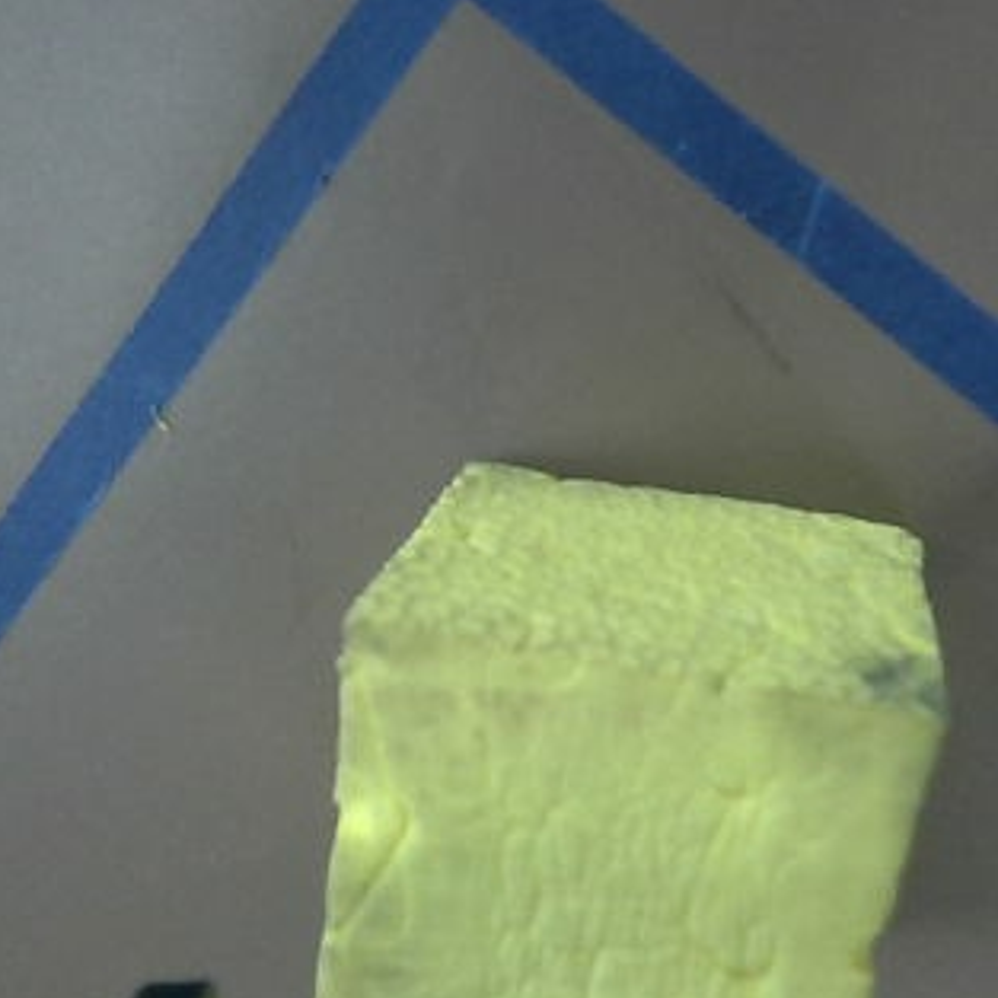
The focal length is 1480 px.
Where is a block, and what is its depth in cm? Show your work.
Pixel: (623, 875)
Endpoints: (335, 795), (898, 888)
Size in pixels = sqrt((898 - 335)^2 + (888 - 795)^2) = 571 px
Physical size ≈ 5.5 cm
Depth = focal length * physical size / size in pixels = 1480 * 5.5 / 571 = 14.3 cm
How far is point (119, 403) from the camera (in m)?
0.20
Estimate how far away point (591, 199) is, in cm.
18.4
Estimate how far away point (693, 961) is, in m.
0.14
